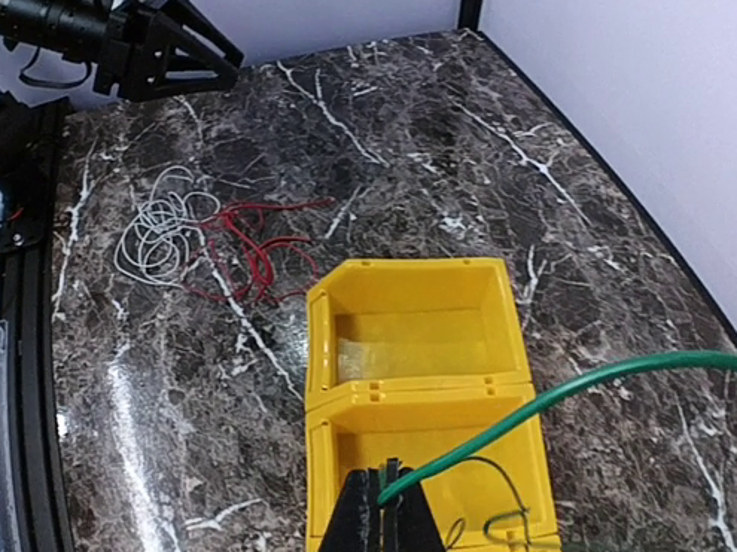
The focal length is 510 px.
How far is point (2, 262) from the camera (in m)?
0.504
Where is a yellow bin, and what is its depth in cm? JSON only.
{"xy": [425, 325], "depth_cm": 48.6}
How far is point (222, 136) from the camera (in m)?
0.652
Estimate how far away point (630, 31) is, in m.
0.557
